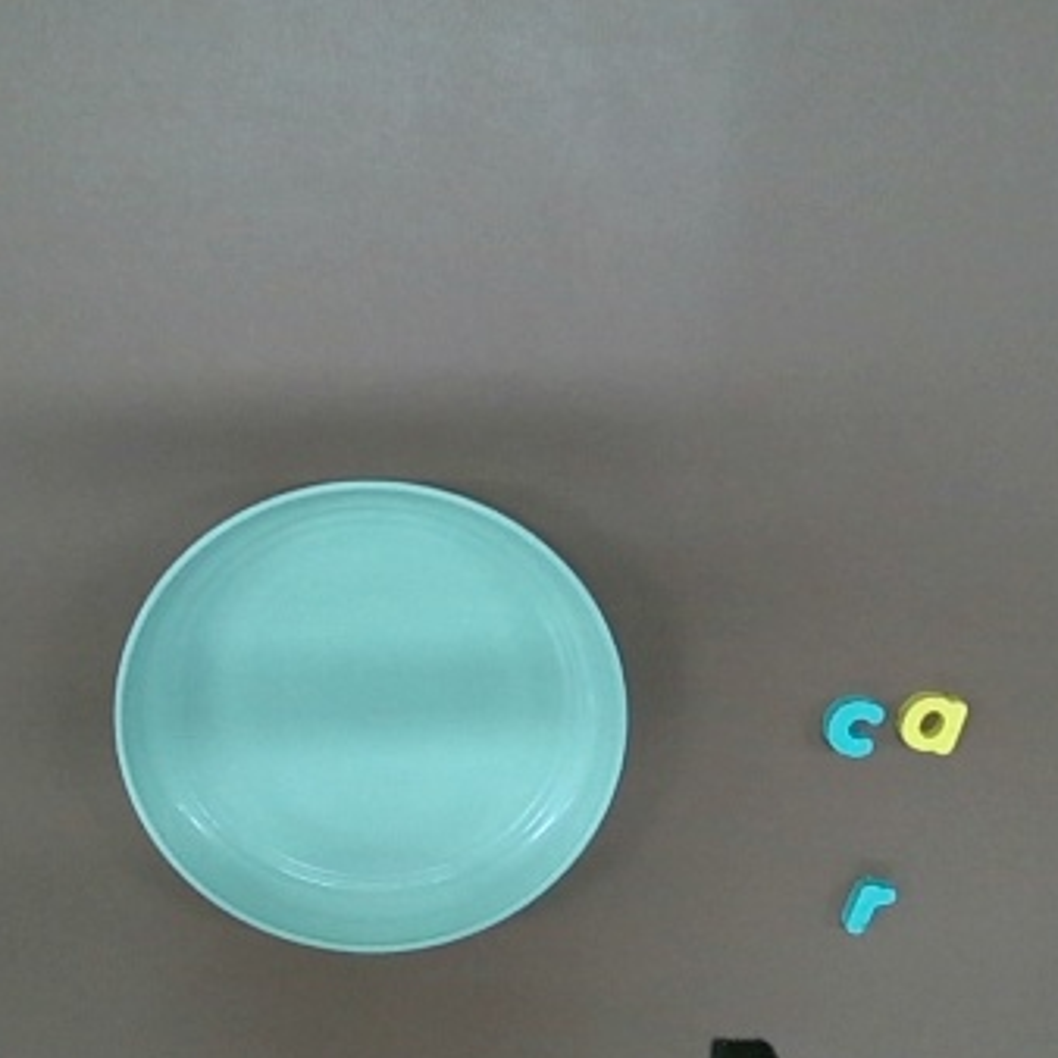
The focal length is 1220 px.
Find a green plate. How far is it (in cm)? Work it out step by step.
Location: (370, 680)
Opposite edges: (117, 716), (624, 716)
Span in the image = 624 − 117 = 507 px
True span ≈ 19.6 cm
Distance = focal length × true span ÷ span in the image = 1220 × 19.6 ÷ 507 = 47.2 cm
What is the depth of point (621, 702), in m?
0.47
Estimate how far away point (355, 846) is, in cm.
50.6
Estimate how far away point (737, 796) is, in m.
0.51
